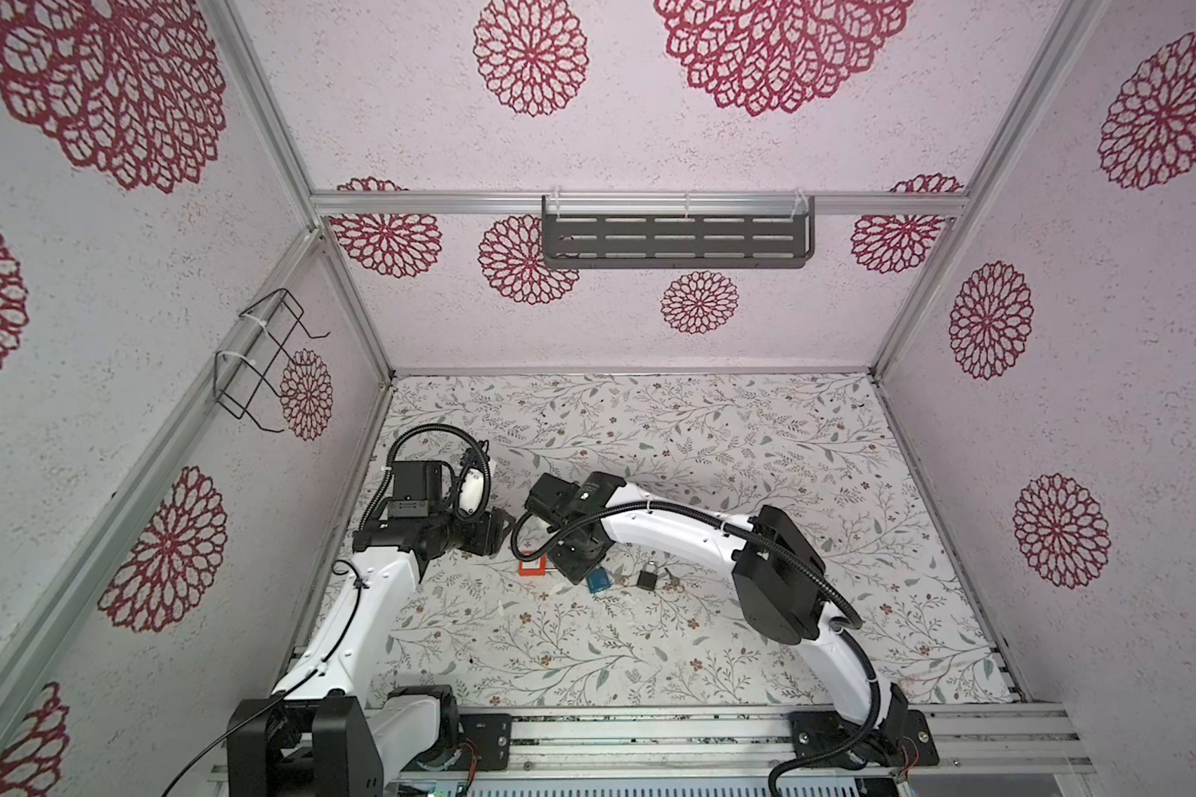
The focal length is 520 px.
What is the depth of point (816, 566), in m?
0.581
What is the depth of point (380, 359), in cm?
121.5
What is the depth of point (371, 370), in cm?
122.9
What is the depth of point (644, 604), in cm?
89.1
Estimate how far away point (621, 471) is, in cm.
106.8
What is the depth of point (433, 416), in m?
1.160
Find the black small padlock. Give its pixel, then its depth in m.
(648, 581), 0.915 m
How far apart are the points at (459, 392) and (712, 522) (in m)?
0.794
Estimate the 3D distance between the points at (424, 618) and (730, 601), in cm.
51.8
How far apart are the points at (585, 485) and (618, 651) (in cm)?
33.3
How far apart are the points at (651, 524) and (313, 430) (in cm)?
72.8
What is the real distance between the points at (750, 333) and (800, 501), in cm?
40.8
